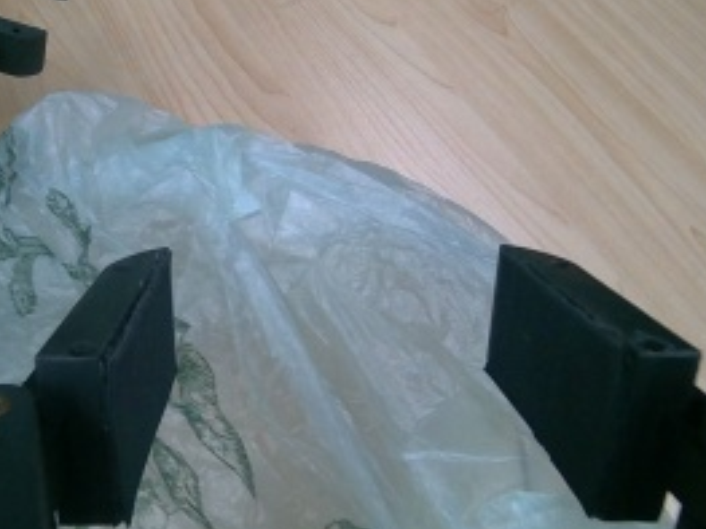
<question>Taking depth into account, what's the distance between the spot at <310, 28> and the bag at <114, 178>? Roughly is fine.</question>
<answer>294 millimetres.</answer>
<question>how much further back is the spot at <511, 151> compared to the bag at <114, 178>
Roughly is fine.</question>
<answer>233 millimetres.</answer>
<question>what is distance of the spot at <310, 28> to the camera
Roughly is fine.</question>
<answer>399 millimetres.</answer>
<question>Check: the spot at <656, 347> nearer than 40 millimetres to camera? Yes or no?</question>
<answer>No.</answer>
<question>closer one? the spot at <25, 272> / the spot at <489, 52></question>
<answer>The spot at <25, 272>.</answer>
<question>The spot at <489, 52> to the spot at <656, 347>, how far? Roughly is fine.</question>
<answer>371 millimetres.</answer>
